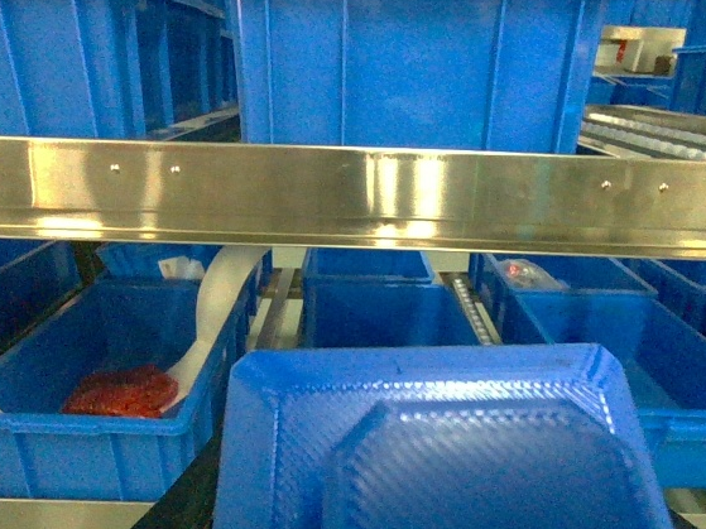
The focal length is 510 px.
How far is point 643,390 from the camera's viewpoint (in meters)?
1.076

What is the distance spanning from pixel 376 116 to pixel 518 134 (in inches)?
5.31

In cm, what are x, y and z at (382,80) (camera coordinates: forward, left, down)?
(45.8, -2.6, -16.5)

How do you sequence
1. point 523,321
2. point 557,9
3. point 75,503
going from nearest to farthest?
1. point 557,9
2. point 75,503
3. point 523,321

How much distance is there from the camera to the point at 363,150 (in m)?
0.461

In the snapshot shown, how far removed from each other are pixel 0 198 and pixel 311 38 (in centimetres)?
31.7

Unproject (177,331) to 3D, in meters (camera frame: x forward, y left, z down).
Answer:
(1.139, 0.393, 0.151)

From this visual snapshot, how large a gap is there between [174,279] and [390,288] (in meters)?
0.493

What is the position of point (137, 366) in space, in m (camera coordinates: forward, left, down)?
(1.126, 0.480, 0.228)

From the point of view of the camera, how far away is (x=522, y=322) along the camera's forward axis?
109.0 cm

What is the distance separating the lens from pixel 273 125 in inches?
18.64

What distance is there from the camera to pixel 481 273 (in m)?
1.465

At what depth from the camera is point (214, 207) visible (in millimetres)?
479

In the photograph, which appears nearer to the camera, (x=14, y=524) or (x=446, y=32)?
(x=446, y=32)

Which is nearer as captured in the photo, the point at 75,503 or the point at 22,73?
the point at 22,73

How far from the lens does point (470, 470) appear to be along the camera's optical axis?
66 mm

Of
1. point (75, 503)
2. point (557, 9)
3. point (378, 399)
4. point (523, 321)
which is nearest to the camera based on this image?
point (378, 399)

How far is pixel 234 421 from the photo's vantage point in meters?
0.075

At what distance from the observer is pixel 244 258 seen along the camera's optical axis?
3.629 ft

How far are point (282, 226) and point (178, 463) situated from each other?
42.4cm

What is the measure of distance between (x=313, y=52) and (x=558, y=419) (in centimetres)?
43.7

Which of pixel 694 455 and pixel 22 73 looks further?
pixel 694 455

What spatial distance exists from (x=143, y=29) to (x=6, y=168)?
19.5 cm
